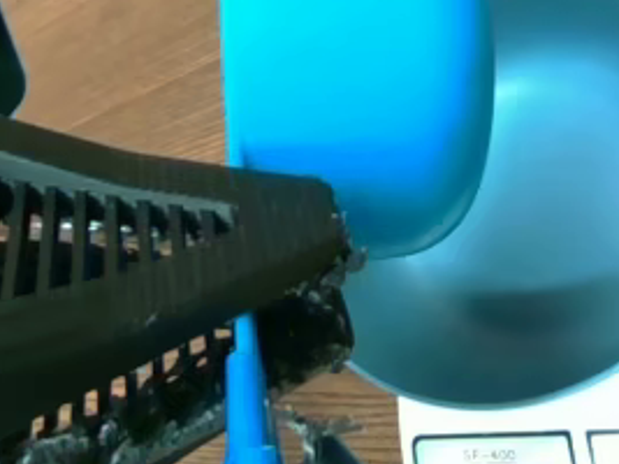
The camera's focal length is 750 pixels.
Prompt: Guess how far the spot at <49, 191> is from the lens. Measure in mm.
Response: 110

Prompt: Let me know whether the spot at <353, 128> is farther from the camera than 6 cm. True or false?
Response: true

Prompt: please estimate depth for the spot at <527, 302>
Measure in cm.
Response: 32.1

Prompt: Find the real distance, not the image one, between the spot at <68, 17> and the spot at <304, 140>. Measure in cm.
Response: 58.5

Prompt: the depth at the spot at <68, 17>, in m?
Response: 0.637

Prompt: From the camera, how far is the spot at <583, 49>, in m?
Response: 0.311

